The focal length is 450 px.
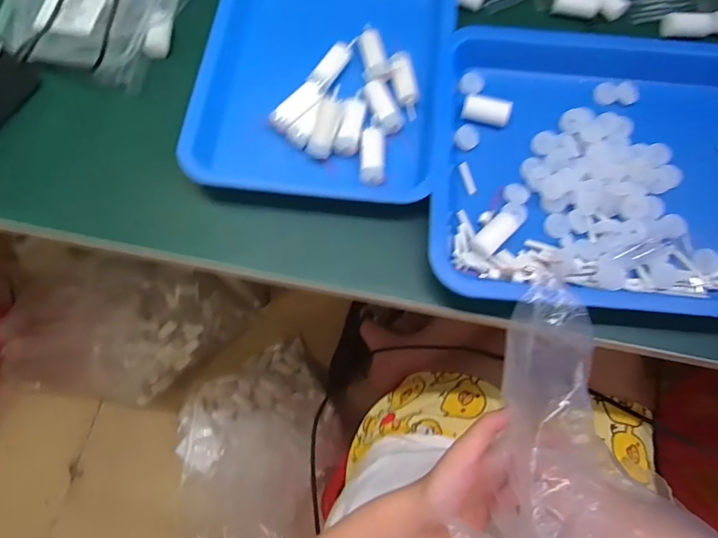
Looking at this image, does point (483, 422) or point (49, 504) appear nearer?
point (483, 422)

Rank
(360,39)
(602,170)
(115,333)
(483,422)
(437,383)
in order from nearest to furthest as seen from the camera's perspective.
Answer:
(483,422) → (602,170) → (360,39) → (437,383) → (115,333)

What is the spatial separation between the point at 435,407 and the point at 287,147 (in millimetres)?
335

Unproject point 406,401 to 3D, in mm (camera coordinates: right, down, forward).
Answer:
(62, 169, 575)

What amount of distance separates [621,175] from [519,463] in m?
0.253

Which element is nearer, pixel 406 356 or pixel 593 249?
pixel 593 249

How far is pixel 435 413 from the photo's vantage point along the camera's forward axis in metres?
0.523

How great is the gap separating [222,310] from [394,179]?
2.554 ft

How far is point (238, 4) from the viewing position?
1.454 feet

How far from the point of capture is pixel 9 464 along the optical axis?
3.628ft

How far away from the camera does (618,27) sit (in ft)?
1.526

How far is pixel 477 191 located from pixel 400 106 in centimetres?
10.7

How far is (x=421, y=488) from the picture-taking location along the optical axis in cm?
32.5

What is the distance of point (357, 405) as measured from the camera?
1070 millimetres

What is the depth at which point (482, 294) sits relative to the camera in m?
0.342

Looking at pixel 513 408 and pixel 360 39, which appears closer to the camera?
pixel 513 408

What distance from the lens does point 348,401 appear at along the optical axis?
107.4 centimetres

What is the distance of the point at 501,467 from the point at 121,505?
1.114 meters

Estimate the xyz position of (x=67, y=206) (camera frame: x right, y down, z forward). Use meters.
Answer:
(-0.273, -0.058, 0.440)

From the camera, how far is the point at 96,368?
102.4 cm

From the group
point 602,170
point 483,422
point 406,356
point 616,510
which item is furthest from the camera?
point 406,356

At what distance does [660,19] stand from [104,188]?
1.890ft

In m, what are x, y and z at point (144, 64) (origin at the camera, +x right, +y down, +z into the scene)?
(-0.208, -0.199, 0.452)
